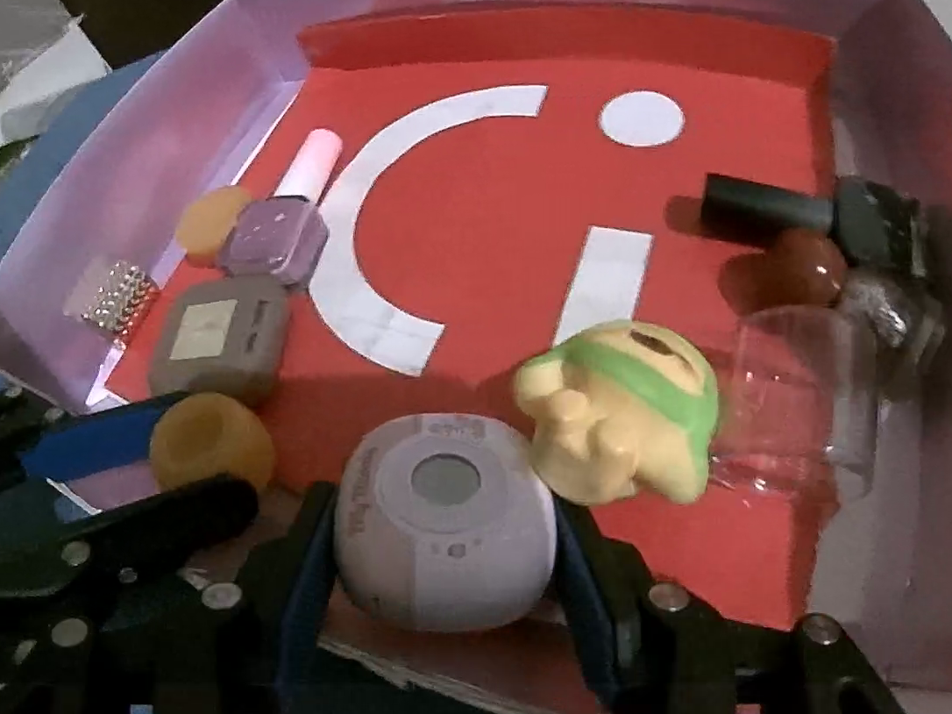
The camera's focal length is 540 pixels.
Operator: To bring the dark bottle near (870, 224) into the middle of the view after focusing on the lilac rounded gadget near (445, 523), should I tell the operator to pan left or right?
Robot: Right
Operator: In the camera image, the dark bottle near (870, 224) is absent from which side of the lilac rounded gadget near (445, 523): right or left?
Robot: Left
